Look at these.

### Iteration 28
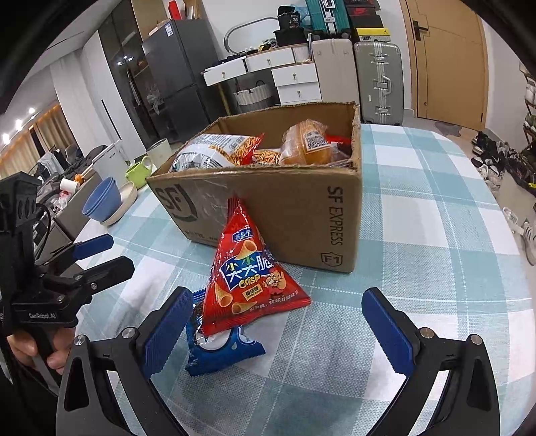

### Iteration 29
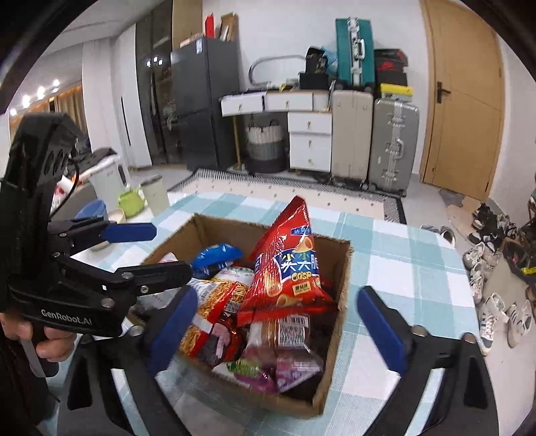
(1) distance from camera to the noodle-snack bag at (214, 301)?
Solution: Somewhere near 15.5 cm.
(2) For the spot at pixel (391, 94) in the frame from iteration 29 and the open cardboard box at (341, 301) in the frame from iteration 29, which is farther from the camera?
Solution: The spot at pixel (391, 94) in the frame from iteration 29, by depth.
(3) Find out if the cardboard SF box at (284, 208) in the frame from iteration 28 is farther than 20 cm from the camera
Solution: no
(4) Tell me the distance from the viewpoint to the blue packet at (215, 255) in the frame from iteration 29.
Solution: 22.2 cm from the camera.
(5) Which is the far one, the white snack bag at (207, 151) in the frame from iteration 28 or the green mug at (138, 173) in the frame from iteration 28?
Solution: The farther one is the green mug.
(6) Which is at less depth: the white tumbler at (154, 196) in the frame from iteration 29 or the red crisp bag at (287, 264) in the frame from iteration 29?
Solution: The red crisp bag is the nearer one.
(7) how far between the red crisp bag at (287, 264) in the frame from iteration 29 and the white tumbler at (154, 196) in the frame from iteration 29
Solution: Roughly 61.3 cm.
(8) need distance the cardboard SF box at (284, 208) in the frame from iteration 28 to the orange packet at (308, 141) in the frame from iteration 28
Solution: roughly 5.5 cm
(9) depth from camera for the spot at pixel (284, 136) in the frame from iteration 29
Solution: Looks like 173.1 cm.
